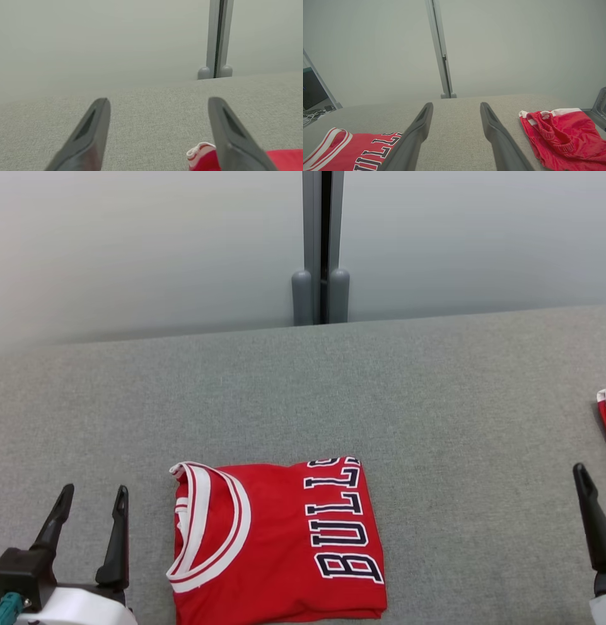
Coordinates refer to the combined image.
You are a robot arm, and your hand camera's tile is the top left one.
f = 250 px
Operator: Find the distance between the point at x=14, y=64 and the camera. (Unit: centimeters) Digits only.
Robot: 74.9
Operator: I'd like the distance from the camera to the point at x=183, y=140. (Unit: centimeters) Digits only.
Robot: 31.5
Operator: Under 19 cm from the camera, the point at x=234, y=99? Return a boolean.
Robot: false
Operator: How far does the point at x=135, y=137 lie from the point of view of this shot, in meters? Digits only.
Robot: 0.330
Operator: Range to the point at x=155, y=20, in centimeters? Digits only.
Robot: 72.0
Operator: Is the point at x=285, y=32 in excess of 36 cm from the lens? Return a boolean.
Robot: true
